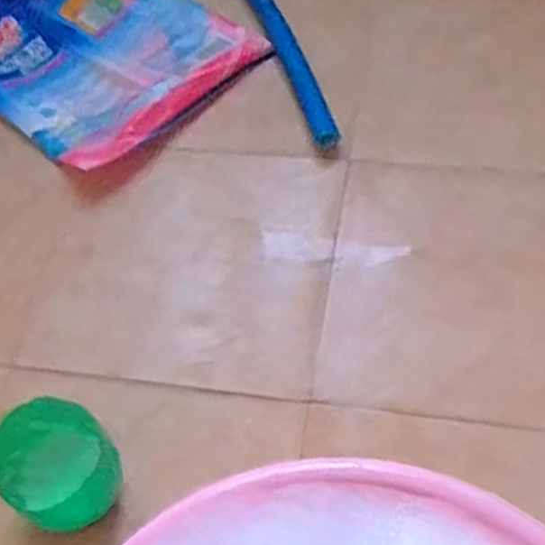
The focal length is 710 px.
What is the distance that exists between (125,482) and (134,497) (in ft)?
0.052

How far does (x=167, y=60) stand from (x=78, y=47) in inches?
5.18

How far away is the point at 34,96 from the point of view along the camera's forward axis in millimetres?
902

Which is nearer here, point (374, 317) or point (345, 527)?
point (345, 527)

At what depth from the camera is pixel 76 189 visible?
0.796 m

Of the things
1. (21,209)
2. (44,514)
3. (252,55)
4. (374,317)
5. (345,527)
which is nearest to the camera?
(345,527)

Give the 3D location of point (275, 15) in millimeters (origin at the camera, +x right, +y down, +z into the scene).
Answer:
(4, -338, 980)

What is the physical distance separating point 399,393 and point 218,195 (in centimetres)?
30.3

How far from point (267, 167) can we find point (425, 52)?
290 millimetres

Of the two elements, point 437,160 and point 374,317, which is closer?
point 374,317

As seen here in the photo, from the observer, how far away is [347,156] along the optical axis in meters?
0.819

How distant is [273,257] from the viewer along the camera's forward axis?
0.745 m

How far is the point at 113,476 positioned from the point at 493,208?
1.539 feet

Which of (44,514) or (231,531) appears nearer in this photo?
(231,531)

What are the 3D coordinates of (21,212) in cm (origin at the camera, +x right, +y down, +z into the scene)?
(-27.7, -6.5, 78.8)

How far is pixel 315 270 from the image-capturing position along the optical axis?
730 millimetres

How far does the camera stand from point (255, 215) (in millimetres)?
777

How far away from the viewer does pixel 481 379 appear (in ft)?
2.133

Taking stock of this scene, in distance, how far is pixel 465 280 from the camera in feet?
2.270

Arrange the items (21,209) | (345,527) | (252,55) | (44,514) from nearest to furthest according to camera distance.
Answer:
1. (345,527)
2. (44,514)
3. (21,209)
4. (252,55)

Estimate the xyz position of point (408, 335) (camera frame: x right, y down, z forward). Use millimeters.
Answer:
(127, 59, 665)

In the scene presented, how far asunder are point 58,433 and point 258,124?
1.477 feet

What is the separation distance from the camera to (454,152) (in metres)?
0.829
